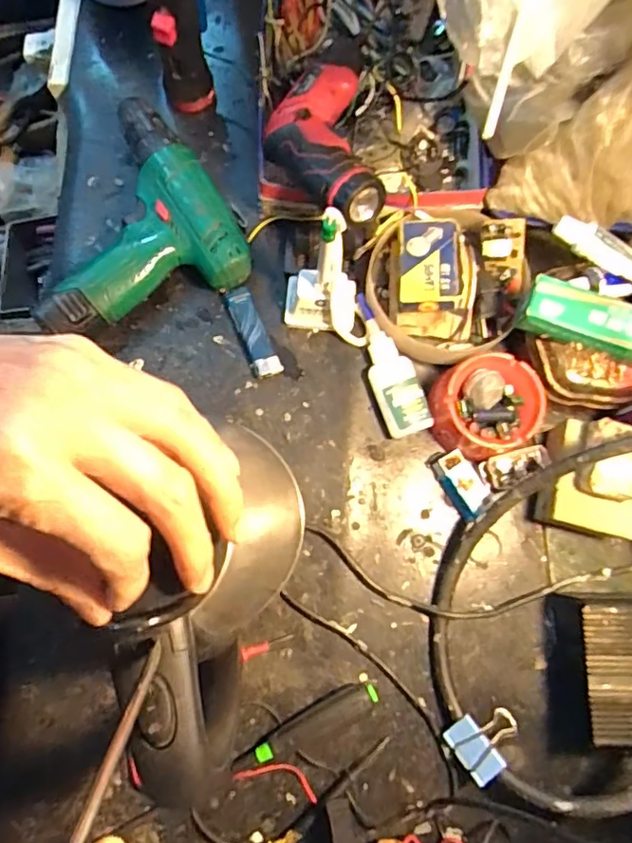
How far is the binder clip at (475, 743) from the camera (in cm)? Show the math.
Opposite edges: (458, 762), (514, 719)
Physical size across the view: about 5.4 cm
Size in pixels = sqrt((514 - 458)^2 + (762 - 719)^2) = 71 px
Focal length: about 570 px
Depth = focal length * physical size / size in pixels = 570 * 5.4 / 71 = 43.4 cm
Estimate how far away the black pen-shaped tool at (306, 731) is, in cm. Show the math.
Opposite edges: (233, 770), (374, 685)
Physical size across the view: about 12.5 cm
Size in pixels = sqrt((374 - 233)^2 + (770 - 685)^2) = 165 px
Depth = focal length * physical size / size in pixels = 570 * 12.5 / 165 = 43.2 cm
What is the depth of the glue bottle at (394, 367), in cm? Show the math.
Opposite edges: (360, 294), (414, 434)
Physical size across the view: about 12.9 cm
Size in pixels = sqrt((414 - 360)^2 + (434 - 294)^2) = 150 px
Depth = focal length * physical size / size in pixels = 570 * 12.9 / 150 = 49.0 cm
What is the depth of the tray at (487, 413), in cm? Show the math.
Opposite edges: (428, 403), (547, 403)
Physical size across the view: about 9.9 cm
Size in pixels = 547 - 428 = 119 px
Depth = focal length * physical size / size in pixels = 570 * 9.9 / 119 = 47.4 cm
